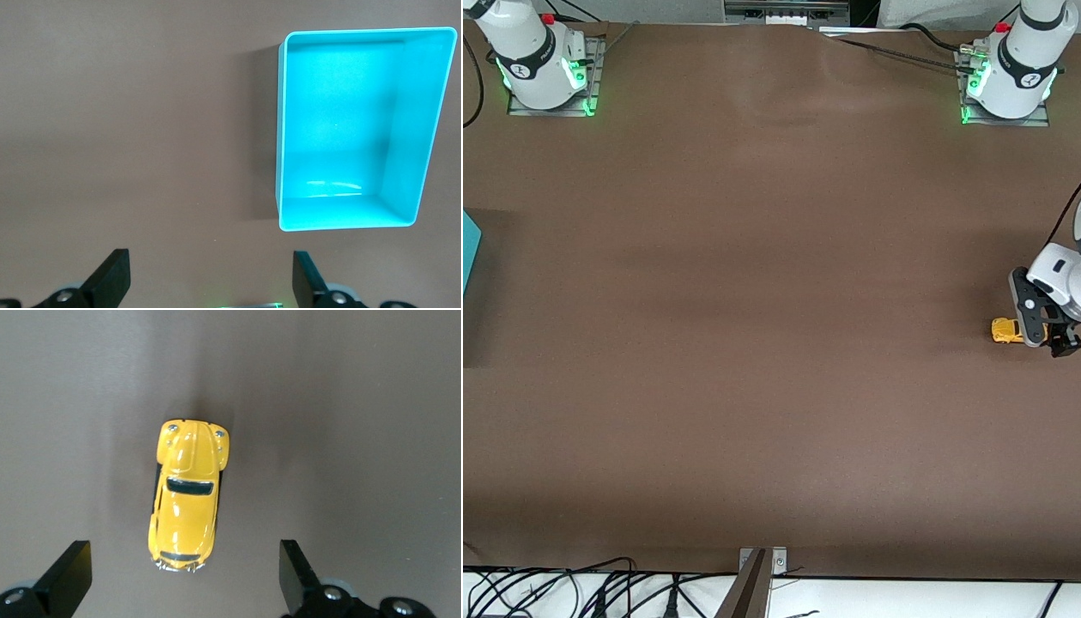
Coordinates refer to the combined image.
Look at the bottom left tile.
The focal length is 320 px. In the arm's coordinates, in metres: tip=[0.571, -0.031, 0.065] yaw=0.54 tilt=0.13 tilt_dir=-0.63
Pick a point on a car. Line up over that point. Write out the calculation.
Car: at (186, 494)
Where the gripper would land: (186, 513)
Offset right in the picture ≈ -0.001 m
Offset up in the picture ≈ 0.012 m
Picture right, in the arm's axes = (cos(yaw), sin(yaw)) = (cos(0.54), sin(0.54)) = (0.858, 0.514)
Picture up, in the arm's axes = (-sin(yaw), cos(yaw)) = (-0.514, 0.858)
Move = offset right × picture right + offset up × picture up = -0.001 × (0.858, 0.514) + 0.012 × (-0.514, 0.858) = (-0.007, 0.010) m
New position = tip + move = (0.571, -0.031) + (-0.007, 0.010) = (0.564, -0.021) m
Length of the move = √((-0.007)² + 0.010²) = 0.012 m
Lined up before the move (within 0.02 m)? 0.012 < 0.02, so yes
